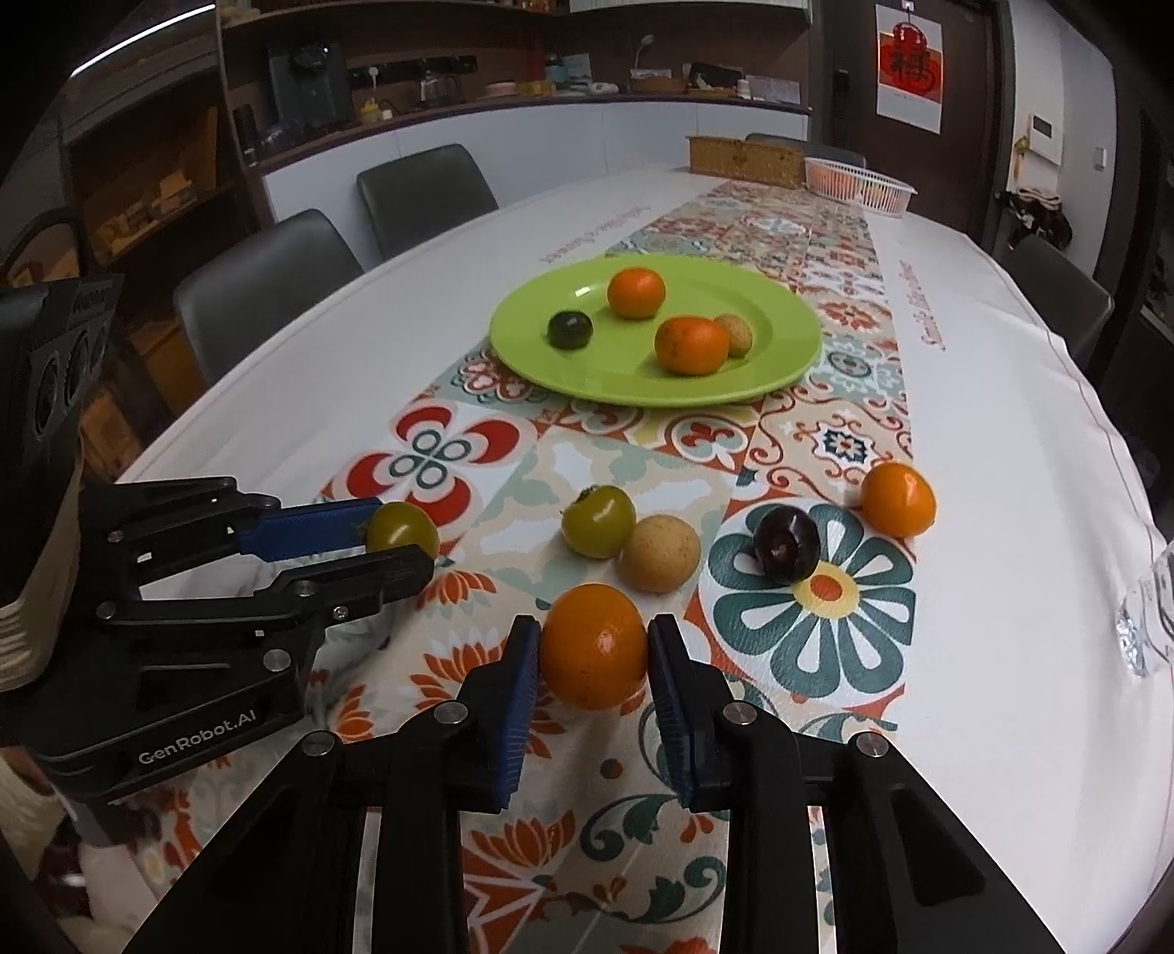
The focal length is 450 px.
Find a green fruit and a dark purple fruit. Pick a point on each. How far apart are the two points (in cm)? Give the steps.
Green fruit: pixel (596, 525), depth ≈ 16.3 cm
Dark purple fruit: pixel (789, 534), depth ≈ 15.3 cm
Offset across the image ≈ 7.0 cm
Depth offset = 16.3 − 15.3 = 1.0 cm
Straight-line distance = √(offset across the image² + depth offset²) = √(7.0² + 1.0²) = 7.1 cm
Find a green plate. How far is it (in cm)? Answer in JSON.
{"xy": [617, 369], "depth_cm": 25.4}
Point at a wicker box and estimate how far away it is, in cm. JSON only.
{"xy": [768, 164], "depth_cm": 71.2}
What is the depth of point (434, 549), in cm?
15.4
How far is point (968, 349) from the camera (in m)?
0.282
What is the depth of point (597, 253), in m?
0.415
